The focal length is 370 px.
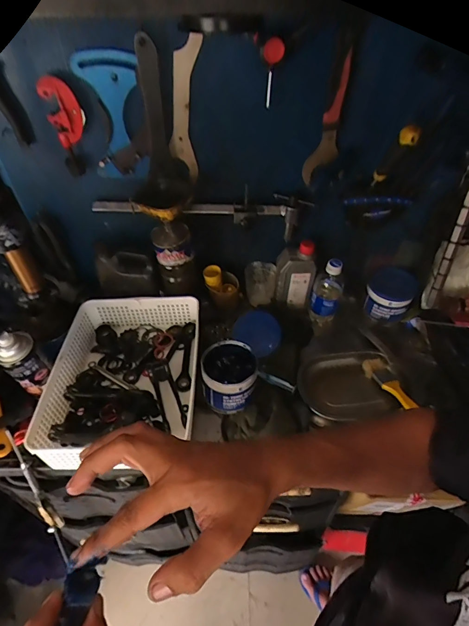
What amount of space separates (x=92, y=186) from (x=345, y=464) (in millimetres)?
629

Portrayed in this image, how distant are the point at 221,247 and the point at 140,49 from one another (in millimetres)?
409

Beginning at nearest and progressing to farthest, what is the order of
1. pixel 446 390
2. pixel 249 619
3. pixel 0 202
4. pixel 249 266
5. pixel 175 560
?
pixel 175 560, pixel 0 202, pixel 446 390, pixel 249 266, pixel 249 619

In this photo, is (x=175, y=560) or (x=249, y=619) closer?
(x=175, y=560)

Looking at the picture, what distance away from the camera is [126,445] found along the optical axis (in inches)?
11.57

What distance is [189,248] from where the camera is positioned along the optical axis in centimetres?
71.8

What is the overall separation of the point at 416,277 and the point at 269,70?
0.52 m

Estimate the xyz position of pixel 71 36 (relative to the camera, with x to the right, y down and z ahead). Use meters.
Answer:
(-0.237, -0.401, 0.541)

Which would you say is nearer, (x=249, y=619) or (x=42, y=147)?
(x=42, y=147)

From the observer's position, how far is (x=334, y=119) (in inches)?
24.35

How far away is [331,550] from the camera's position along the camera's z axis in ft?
4.00

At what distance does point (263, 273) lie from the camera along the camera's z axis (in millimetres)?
858

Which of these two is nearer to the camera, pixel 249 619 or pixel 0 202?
pixel 0 202

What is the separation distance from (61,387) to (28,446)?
120 millimetres

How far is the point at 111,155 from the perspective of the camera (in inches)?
25.56

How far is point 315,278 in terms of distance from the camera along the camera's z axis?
2.607ft

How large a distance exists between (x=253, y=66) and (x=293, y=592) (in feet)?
4.61

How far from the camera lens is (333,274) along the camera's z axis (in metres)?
0.76

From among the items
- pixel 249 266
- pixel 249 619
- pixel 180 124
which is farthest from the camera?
pixel 249 619

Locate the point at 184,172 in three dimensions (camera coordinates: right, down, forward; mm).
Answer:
(-91, -255, 677)

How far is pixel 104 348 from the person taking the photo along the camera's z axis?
2.477 ft

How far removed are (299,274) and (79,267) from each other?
1.580ft

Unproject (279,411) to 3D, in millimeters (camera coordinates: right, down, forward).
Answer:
(81, 177, 674)
